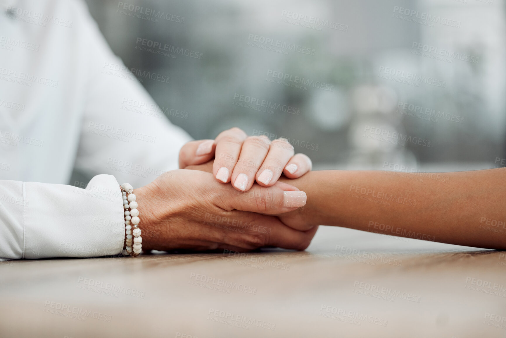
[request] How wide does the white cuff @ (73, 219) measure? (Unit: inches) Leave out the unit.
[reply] 2.7
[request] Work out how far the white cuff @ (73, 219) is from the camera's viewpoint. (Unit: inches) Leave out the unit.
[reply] 15.3
